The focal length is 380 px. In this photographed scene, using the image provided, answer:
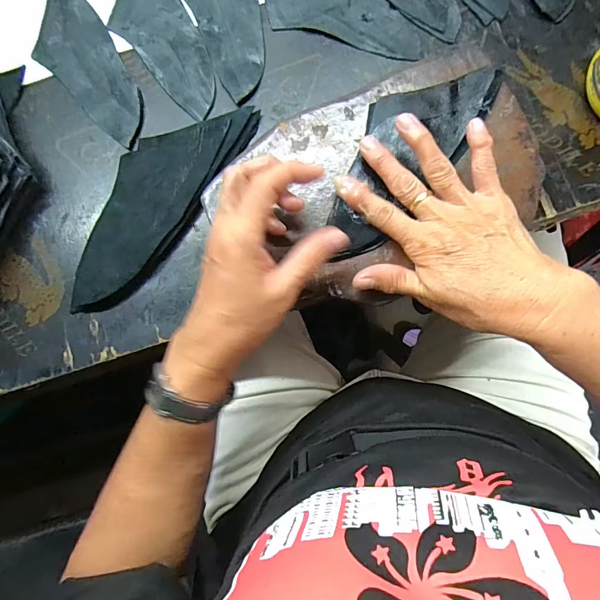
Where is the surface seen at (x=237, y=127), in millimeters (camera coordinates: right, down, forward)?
(-54, -150, 325)

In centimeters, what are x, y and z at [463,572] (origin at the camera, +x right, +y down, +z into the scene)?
(7.5, 12.5, 18.0)

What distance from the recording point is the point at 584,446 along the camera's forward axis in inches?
15.65

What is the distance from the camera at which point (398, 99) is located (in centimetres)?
30.4

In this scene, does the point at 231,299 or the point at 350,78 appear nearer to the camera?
the point at 231,299

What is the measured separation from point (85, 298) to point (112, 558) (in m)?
0.191

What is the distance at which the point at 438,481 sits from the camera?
24.0 centimetres

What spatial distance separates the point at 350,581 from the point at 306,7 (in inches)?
17.04

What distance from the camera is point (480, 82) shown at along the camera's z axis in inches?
11.74

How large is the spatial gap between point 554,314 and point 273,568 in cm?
21.2

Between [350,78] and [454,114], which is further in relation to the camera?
[350,78]

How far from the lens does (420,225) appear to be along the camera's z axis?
27.0cm

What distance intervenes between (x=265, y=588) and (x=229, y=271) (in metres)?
0.167

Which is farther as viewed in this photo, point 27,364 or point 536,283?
point 27,364

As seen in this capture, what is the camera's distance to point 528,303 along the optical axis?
23.3 centimetres

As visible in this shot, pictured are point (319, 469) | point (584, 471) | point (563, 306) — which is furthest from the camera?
point (584, 471)

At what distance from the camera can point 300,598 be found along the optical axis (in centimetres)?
18.3

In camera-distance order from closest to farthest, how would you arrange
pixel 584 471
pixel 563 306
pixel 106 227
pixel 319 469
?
1. pixel 563 306
2. pixel 319 469
3. pixel 106 227
4. pixel 584 471

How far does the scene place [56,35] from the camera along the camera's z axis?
0.346 metres

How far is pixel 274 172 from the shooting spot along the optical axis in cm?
24.1

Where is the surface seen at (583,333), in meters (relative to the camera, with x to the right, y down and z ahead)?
(0.168, 0.020, 0.224)

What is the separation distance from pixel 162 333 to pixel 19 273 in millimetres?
134

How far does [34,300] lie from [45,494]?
1159 millimetres
